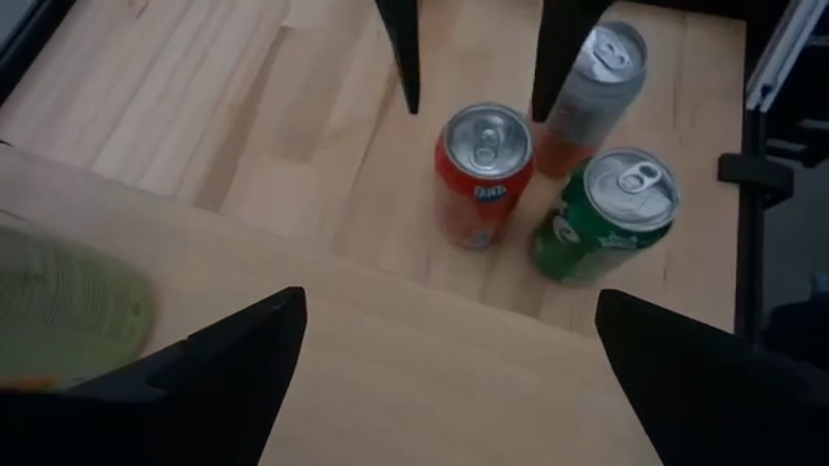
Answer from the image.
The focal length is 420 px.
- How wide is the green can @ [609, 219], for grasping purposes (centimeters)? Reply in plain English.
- It's about 6.0 cm across.
